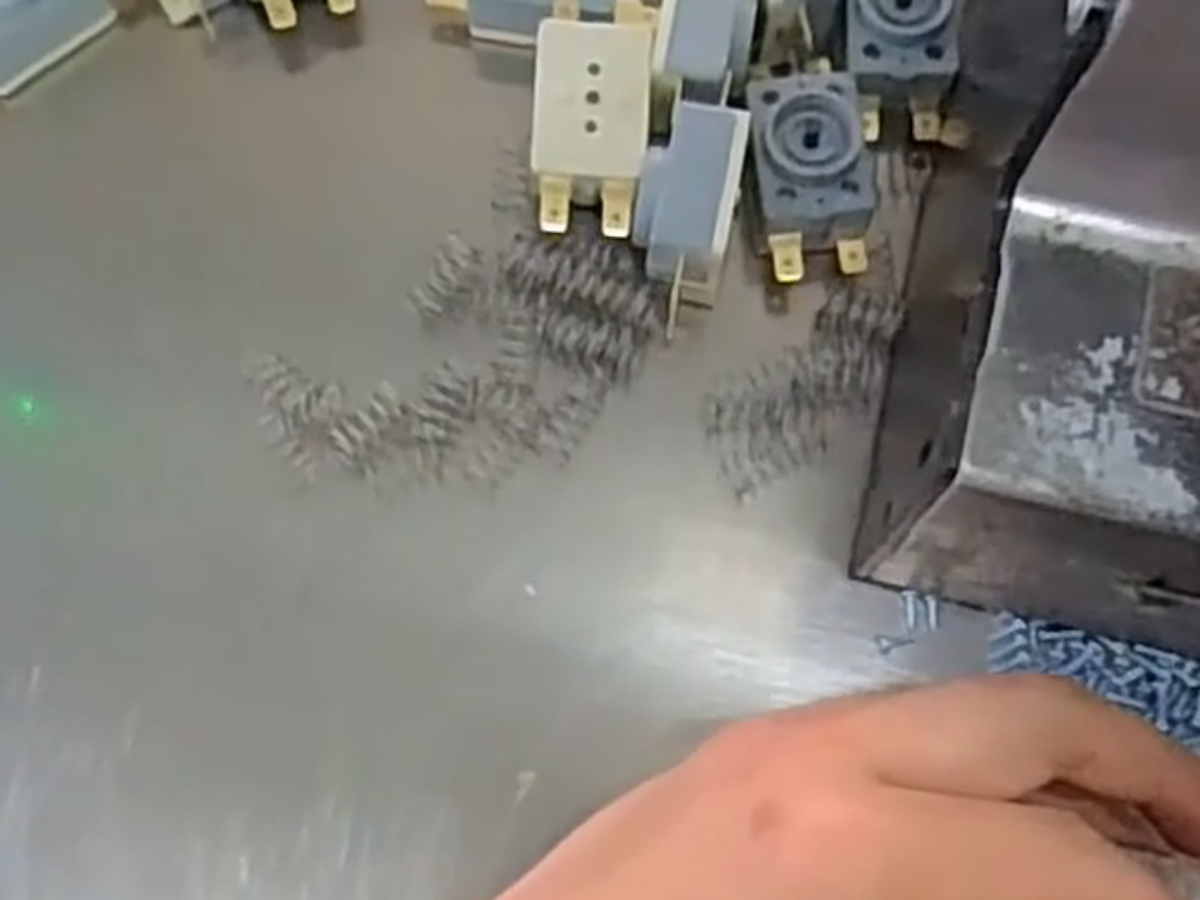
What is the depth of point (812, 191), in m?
0.299
